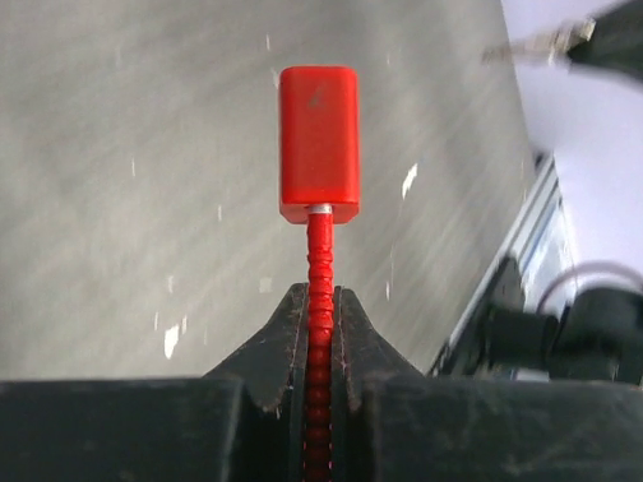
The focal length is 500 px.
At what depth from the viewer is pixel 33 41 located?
0.619 feet

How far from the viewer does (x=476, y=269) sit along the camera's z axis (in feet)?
1.629

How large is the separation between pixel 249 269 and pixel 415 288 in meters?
0.178

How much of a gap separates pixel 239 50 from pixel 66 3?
8.9cm

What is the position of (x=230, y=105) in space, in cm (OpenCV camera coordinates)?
(-4.8, -7.1, 26.1)

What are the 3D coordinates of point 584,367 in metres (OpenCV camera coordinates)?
(0.218, 0.105, 0.409)

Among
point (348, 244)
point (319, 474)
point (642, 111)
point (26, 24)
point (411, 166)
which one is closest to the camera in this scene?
point (319, 474)

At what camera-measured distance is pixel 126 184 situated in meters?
0.218

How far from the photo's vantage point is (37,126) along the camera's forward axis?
19.0 centimetres

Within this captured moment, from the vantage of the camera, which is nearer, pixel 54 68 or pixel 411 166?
pixel 54 68

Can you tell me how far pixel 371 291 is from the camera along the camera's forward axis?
360mm

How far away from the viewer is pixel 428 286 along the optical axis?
1.385 feet

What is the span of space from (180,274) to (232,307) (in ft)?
0.123

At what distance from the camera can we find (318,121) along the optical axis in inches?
4.13

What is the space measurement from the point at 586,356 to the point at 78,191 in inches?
15.60

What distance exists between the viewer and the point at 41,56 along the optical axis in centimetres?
19.1

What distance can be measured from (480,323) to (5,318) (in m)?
0.407

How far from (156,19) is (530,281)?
52.2 cm

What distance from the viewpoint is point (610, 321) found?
40.5cm

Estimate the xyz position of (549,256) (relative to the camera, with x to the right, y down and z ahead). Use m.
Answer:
(0.303, 0.021, 0.661)

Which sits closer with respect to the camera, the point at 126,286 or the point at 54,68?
the point at 54,68

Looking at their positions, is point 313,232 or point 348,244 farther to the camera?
point 348,244

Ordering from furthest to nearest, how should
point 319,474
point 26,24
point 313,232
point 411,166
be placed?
point 411,166 > point 26,24 > point 313,232 > point 319,474
